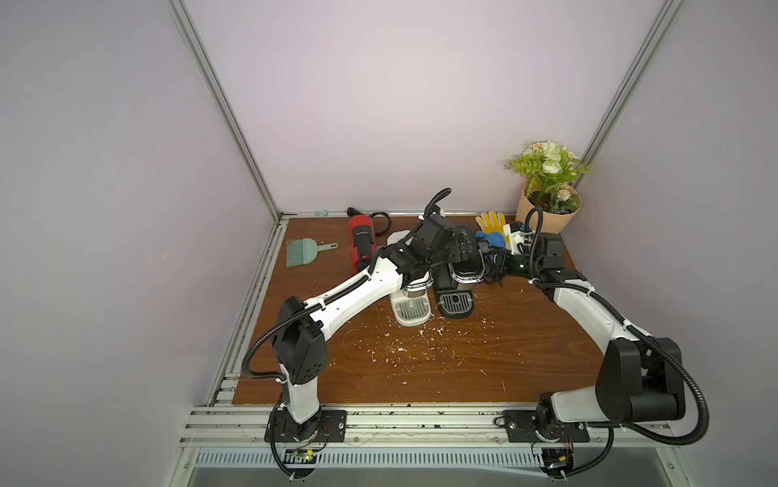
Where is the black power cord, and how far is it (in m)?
(350, 211), 1.242 m
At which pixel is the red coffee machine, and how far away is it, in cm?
(363, 232), 91.3 cm
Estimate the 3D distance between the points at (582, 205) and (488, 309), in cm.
48.9
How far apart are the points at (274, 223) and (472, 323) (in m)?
0.908
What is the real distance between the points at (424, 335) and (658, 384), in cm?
56.5
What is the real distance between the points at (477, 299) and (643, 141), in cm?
75.9
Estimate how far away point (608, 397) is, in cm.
45.3
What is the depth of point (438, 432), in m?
0.743
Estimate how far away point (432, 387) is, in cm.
81.0
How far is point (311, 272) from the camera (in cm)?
107.7
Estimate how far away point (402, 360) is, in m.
0.857
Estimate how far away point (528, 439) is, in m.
0.727
